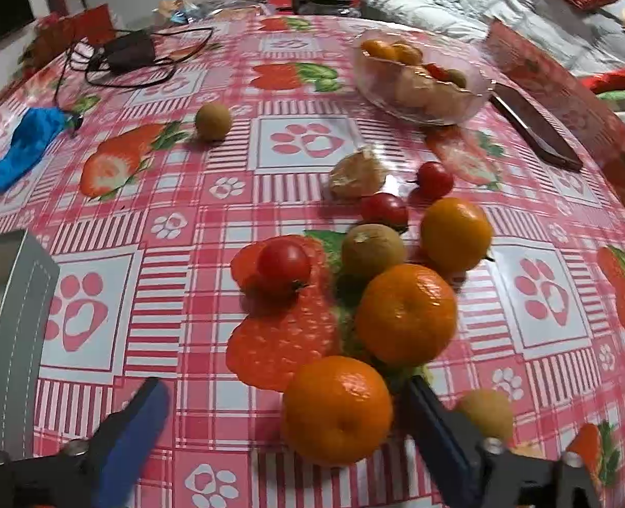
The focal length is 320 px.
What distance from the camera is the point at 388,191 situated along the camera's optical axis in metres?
0.178

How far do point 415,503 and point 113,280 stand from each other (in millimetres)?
164

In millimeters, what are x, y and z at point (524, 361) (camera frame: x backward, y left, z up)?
(-121, -102, -47)

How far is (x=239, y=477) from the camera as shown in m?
0.089

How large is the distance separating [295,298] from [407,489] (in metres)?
0.090

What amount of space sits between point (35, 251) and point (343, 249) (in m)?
0.146

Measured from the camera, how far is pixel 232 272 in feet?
0.455

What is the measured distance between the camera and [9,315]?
3.35 inches

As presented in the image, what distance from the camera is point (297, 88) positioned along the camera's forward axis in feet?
0.830

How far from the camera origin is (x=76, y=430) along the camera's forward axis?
0.291ft

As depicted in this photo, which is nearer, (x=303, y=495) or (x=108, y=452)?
(x=108, y=452)

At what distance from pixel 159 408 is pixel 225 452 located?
1.14 inches

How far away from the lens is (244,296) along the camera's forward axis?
0.433 feet

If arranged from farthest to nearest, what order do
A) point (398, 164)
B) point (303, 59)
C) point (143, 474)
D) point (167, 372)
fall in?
point (303, 59) → point (398, 164) → point (167, 372) → point (143, 474)

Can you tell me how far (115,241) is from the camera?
0.482ft

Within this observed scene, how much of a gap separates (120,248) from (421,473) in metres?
0.173

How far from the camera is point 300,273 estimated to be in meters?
0.123

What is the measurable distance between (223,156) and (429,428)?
18.1 centimetres

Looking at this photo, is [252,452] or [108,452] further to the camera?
[252,452]

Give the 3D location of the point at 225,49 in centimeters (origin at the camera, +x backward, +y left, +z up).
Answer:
(-33.0, 10.0, 26.1)

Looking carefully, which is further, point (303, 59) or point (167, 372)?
point (303, 59)

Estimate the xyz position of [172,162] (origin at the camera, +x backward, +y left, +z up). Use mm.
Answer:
(-185, 87, 61)

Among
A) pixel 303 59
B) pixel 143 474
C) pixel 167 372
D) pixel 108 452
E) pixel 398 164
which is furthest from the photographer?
pixel 303 59
